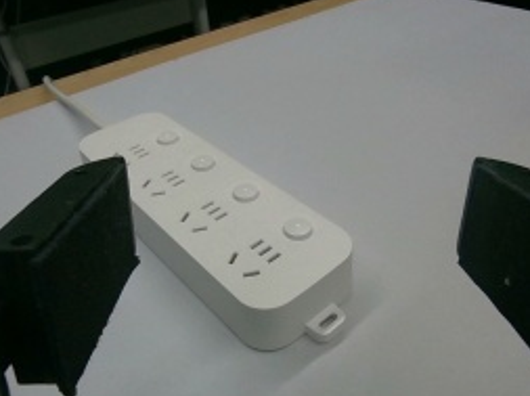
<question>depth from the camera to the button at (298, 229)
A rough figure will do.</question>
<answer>23 cm.</answer>
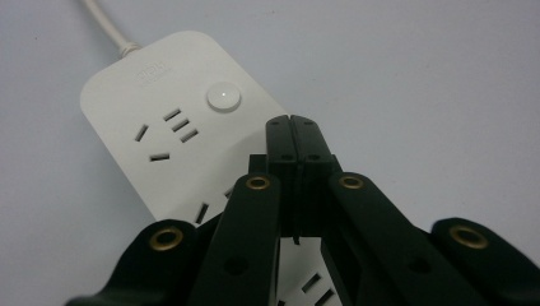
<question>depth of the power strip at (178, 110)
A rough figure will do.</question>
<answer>12 cm.</answer>
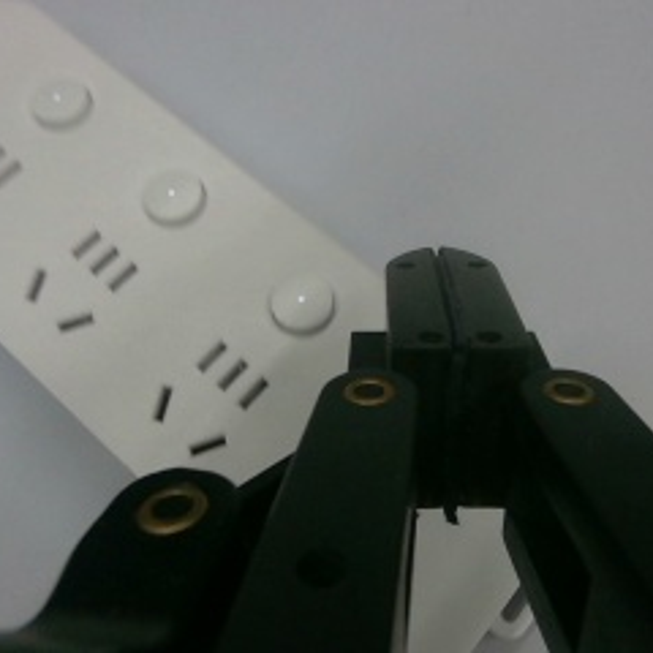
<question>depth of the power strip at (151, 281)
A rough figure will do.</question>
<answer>14 cm.</answer>
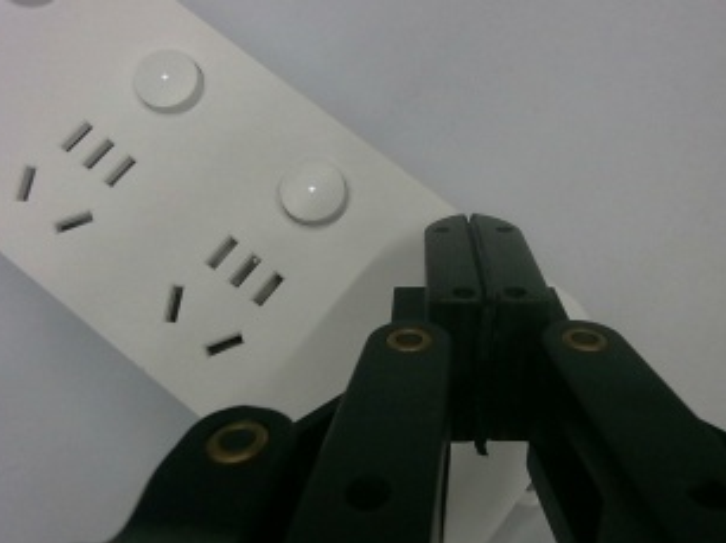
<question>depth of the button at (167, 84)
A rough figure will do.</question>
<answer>12 cm.</answer>
